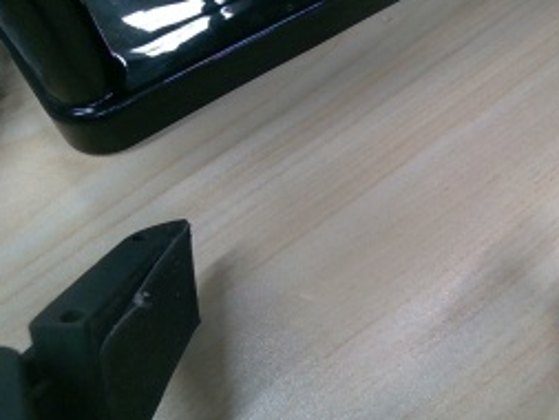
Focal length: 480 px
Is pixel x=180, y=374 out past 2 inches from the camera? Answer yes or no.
yes
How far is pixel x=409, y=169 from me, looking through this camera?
approx. 4.6 inches
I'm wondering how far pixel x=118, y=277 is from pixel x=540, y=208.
approx. 3.7 inches
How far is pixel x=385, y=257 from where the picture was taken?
approx. 4.2 inches
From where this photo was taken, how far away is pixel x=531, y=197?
approx. 4.4 inches
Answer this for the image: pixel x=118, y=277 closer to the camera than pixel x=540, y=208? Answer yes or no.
yes
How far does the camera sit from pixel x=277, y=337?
approx. 4.0 inches
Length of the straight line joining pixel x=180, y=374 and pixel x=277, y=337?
approx. 0.8 inches
